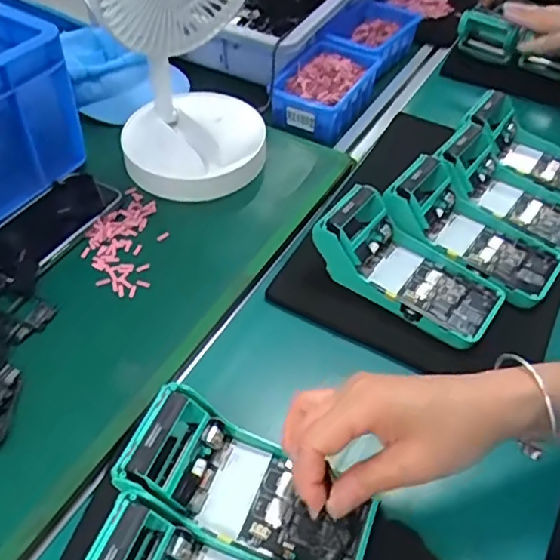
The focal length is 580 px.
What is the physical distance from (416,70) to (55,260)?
583mm

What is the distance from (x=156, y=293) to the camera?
0.54 meters

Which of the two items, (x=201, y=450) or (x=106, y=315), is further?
(x=106, y=315)

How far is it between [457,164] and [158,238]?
0.31m

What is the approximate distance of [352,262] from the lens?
20.41 inches

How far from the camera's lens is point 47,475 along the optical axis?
17.01 inches

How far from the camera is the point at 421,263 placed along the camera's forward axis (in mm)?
551

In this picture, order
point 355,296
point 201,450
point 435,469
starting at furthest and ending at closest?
point 355,296 > point 201,450 > point 435,469

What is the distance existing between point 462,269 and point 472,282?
0.049ft

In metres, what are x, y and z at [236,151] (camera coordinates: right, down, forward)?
(-0.048, -0.143, 0.643)

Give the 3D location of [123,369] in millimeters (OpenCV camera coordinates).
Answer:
(-133, 76, 490)

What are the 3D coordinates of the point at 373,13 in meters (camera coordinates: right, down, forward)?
(0.134, -0.383, 0.830)

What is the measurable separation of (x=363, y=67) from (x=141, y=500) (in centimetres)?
60.3

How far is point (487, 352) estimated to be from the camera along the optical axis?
49.4 centimetres

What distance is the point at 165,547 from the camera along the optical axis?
1.189ft

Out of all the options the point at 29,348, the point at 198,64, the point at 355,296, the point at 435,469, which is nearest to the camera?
the point at 435,469

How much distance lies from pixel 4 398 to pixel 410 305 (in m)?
0.34

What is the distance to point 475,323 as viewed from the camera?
1.663 ft

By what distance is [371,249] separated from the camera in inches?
21.10

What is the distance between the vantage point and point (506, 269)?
551 millimetres

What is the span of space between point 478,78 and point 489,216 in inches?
12.46

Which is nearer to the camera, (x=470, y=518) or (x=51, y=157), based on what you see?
(x=470, y=518)

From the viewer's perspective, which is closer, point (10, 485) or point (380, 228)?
point (10, 485)
